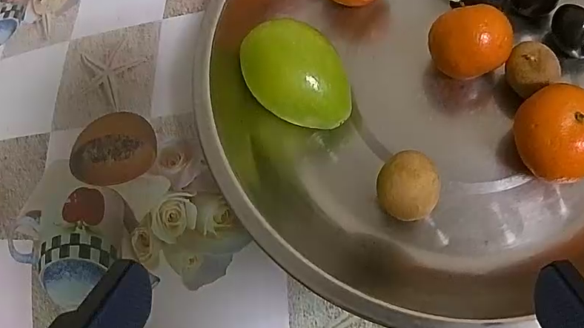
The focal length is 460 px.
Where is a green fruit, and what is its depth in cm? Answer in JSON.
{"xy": [294, 70], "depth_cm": 17.7}
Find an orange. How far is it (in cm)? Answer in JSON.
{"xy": [471, 40], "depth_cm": 17.6}
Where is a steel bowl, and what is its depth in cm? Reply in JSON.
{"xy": [454, 274], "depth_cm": 16.9}
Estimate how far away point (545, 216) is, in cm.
17.6
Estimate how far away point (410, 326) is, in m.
0.14
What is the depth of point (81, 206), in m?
0.20
